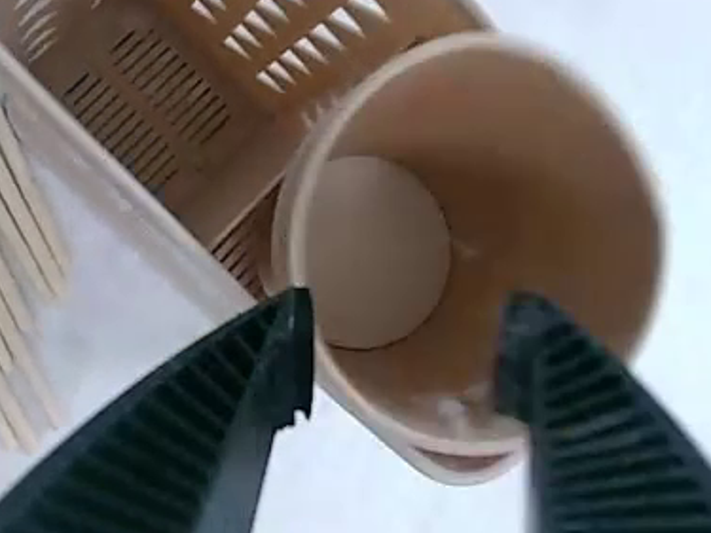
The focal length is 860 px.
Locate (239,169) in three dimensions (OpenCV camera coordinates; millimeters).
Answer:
(-42, -35, 311)

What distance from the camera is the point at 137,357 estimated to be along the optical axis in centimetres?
31.0

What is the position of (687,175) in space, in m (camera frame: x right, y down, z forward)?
(0.154, -0.042, 0.401)

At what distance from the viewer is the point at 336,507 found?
0.341 m

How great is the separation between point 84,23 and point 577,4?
0.701 feet

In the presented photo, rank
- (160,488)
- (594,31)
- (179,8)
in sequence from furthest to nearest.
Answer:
(594,31) → (179,8) → (160,488)

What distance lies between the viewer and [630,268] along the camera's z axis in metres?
0.198

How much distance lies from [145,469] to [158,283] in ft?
0.724

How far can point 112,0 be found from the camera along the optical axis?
288 mm

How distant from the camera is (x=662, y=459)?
98mm

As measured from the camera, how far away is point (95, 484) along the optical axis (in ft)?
0.311

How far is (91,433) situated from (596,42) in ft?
1.097

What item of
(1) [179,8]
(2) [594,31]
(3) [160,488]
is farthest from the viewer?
(2) [594,31]

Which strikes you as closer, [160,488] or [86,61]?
[160,488]

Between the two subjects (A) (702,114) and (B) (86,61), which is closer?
(B) (86,61)

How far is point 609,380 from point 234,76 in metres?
0.221

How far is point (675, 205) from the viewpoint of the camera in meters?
0.399

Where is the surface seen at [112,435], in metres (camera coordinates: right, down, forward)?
(-0.028, 0.020, 0.101)

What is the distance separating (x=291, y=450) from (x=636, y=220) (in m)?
0.182

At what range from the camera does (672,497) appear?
0.306ft

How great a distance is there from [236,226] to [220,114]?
0.041 meters

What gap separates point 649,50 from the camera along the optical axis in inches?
15.43

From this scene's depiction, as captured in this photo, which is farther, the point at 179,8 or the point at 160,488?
the point at 179,8
